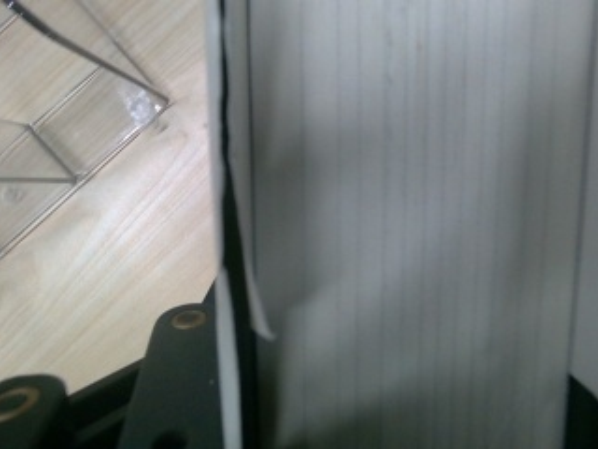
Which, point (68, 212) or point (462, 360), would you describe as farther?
point (68, 212)

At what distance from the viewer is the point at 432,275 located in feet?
0.195

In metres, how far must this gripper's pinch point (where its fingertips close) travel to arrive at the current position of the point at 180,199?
0.191

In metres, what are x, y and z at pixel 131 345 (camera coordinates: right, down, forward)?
(-0.116, 0.084, 0.288)

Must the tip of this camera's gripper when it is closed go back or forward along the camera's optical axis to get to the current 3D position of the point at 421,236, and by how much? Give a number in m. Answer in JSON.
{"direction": "back", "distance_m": 0.054}

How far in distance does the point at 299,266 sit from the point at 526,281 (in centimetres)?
3.4

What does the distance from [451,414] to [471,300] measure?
0.019 metres

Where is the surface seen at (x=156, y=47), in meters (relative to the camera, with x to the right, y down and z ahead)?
(-0.091, -0.113, 0.264)

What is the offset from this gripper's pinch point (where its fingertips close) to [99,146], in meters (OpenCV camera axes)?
(-0.145, -0.058, 0.159)

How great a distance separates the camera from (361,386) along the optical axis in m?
0.062

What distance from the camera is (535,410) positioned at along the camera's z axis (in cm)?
6.2

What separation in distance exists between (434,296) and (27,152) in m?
0.293

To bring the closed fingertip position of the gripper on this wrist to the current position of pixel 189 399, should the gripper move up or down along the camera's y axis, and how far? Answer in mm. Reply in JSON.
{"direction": "down", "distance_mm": 17}

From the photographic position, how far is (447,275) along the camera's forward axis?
5.9 centimetres

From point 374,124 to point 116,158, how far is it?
0.254m

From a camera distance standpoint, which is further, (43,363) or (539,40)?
(43,363)

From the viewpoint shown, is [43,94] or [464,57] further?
[43,94]

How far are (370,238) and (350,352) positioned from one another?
1.8 cm

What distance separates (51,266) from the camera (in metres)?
0.280

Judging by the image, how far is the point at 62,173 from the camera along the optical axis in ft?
0.893

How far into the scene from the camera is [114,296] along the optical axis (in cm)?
28.4

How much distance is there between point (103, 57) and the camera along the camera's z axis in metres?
0.264

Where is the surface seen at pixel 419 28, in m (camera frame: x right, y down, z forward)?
(0.017, -0.027, 0.055)

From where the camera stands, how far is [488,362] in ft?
0.200

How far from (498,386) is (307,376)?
0.030 m
